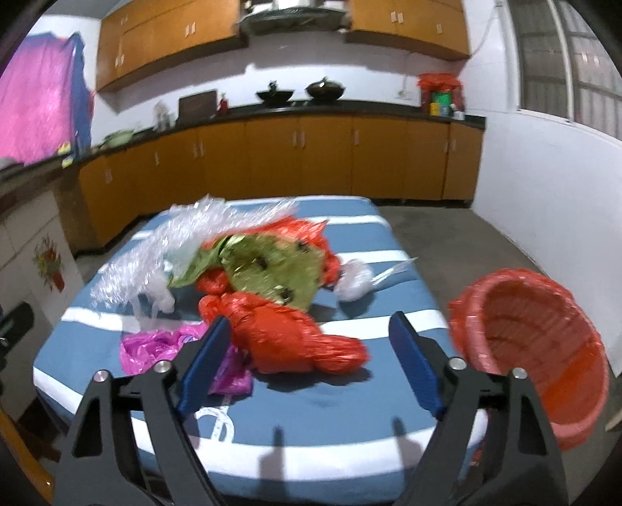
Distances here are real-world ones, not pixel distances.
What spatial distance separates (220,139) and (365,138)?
1.042m

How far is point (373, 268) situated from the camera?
0.317 meters

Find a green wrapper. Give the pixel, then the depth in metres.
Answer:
(272, 265), 0.236 metres

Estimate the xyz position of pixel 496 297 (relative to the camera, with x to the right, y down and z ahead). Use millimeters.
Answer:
(282, 67, 278)

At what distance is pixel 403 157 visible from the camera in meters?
1.605

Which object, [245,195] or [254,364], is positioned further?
[245,195]

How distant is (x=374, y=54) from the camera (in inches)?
62.28

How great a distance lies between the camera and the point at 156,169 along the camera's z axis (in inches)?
62.21

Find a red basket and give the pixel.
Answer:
(537, 350)

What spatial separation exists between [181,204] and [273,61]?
1516mm

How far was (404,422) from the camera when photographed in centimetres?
14.2

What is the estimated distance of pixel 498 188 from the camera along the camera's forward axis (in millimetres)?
1411

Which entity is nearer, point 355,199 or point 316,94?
point 355,199

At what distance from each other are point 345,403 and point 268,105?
1.986 meters

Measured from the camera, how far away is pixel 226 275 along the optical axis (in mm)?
236

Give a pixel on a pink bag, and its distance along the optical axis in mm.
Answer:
(156, 346), 161 mm

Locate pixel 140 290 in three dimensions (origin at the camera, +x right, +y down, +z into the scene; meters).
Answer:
(-0.144, 0.032, 0.164)

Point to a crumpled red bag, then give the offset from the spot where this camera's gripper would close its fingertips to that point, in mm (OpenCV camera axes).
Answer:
(296, 339), offset (-12, 29, 47)

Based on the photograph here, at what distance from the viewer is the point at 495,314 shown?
0.965 feet

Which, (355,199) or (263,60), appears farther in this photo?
(263,60)

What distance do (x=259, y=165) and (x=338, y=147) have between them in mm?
585

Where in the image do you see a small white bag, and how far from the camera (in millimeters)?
(354,284), 251 millimeters
